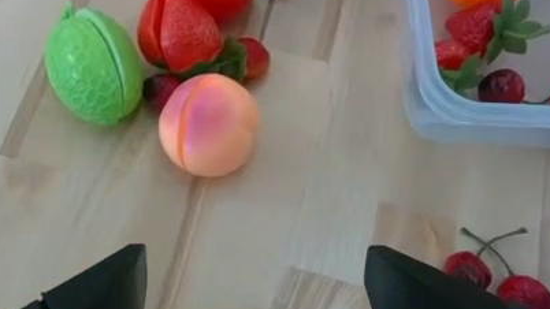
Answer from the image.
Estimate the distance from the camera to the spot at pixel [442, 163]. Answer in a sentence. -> The spot at pixel [442, 163] sits 267 millimetres from the camera.
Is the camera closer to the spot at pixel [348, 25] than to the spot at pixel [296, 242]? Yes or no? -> No.
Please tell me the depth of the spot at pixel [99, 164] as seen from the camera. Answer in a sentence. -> The scene depth at the spot at pixel [99, 164] is 246 millimetres.
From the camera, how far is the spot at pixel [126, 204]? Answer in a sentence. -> From the viewpoint of this photo, the spot at pixel [126, 204] is 239 millimetres away.
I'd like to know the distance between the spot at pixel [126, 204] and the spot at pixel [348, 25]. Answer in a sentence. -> The segment joining the spot at pixel [126, 204] and the spot at pixel [348, 25] has a length of 179 millimetres.
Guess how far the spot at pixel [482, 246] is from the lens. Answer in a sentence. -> The spot at pixel [482, 246] has a depth from the camera of 251 millimetres.
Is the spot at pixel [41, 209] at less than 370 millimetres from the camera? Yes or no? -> Yes.
